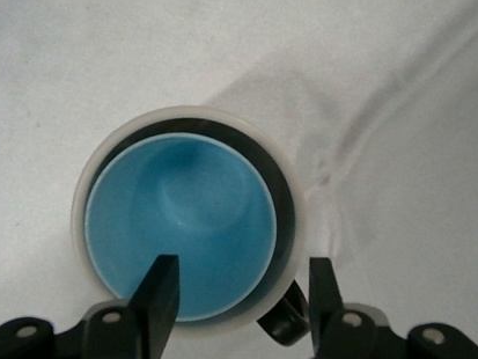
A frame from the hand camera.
Lateral shift needed to align the end effector with the blue cup seen at (179, 211)? No need to be exact. Don't use digits.
Answer: left: four centimetres
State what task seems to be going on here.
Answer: A gripper seems to be stacking or unstacking nested cups.
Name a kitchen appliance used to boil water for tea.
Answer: An electric kettle
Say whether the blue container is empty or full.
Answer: It looks empty.
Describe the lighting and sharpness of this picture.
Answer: The lighting is dim and the picture is slightly soft and grainy.
